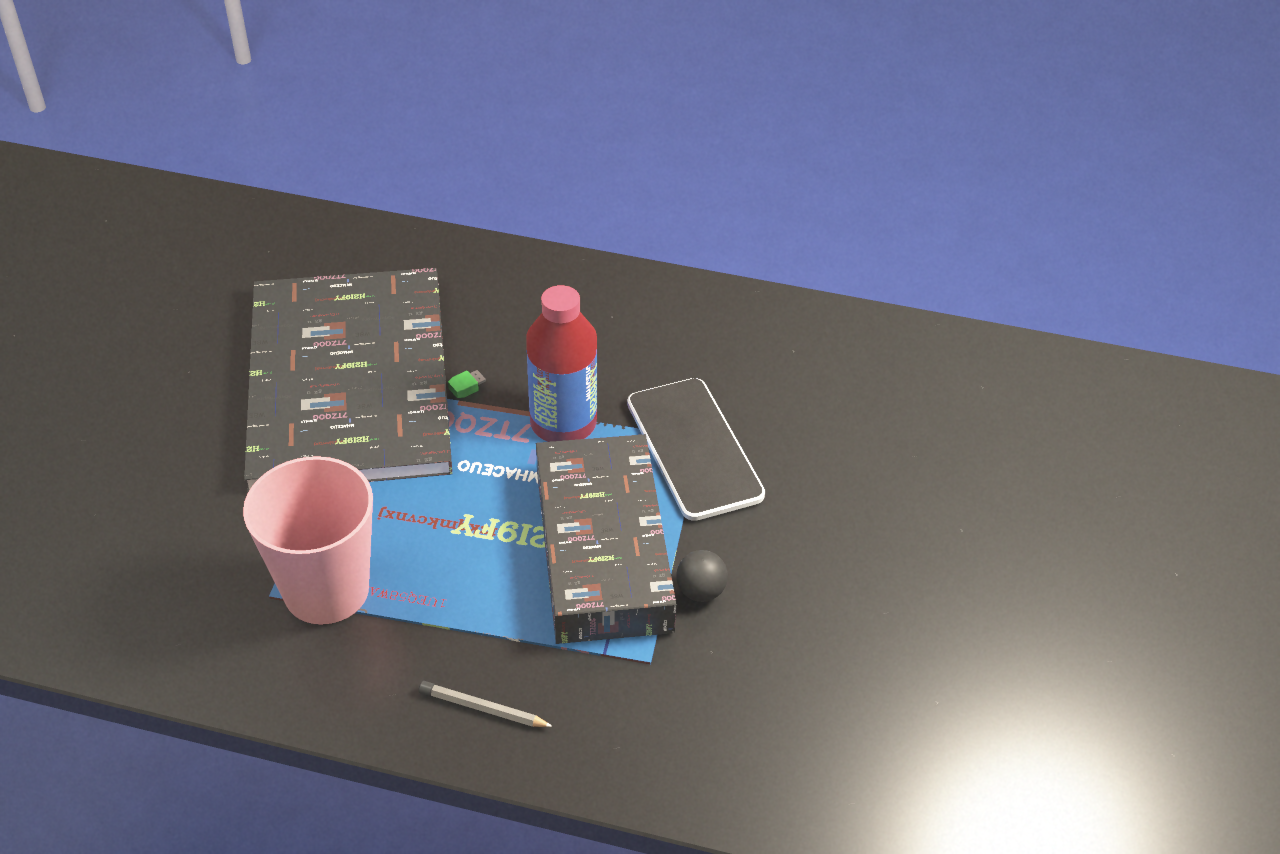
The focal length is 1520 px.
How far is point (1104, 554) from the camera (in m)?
1.211
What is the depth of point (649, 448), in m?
1.272
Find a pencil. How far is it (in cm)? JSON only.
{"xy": [481, 704], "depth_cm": 109.2}
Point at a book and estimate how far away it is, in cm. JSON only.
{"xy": [349, 375], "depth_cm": 130.4}
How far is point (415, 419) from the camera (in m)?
1.270
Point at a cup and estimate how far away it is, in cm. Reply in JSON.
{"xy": [310, 521], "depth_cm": 115.8}
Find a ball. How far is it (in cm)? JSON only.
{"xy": [702, 575], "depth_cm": 114.3}
